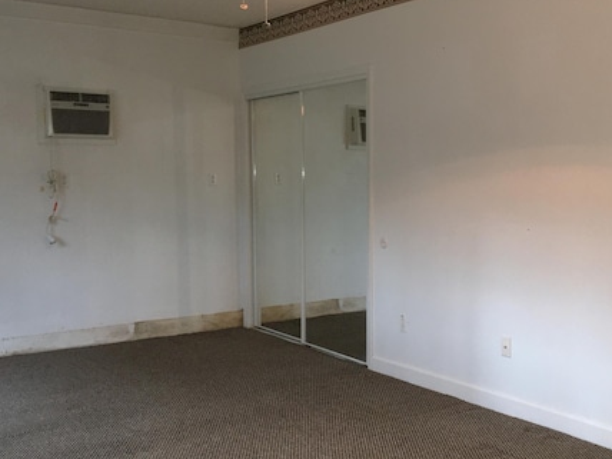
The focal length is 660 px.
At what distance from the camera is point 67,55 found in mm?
5227

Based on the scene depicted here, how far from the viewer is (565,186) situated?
10.6 ft

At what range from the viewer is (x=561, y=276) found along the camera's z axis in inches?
129

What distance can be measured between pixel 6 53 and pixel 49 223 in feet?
4.22

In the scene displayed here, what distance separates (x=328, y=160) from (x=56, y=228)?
214cm

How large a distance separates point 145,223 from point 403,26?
2721 mm

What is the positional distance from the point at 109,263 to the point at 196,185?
37.8 inches

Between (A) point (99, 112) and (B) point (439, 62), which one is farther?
(A) point (99, 112)

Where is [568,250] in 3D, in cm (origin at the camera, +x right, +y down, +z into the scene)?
(131, 11, 323)

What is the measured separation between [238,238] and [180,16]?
6.37 ft

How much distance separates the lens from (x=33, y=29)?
201 inches

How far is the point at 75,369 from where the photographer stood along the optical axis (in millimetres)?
4740

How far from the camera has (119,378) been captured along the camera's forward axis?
14.8 ft

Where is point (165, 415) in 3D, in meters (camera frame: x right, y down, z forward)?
(-0.76, 1.02, 3.78)

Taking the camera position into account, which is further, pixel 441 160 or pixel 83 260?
pixel 83 260

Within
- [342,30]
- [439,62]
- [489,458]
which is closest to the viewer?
[489,458]

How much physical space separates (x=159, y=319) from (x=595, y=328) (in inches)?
145

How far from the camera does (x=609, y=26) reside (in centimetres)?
296

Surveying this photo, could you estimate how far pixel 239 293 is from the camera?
6033mm

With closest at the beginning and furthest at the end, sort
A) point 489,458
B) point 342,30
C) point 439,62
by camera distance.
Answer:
point 489,458
point 439,62
point 342,30

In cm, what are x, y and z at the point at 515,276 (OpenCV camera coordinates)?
(113, 26, 352)

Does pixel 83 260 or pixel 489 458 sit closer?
pixel 489 458

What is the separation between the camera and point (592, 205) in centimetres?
310
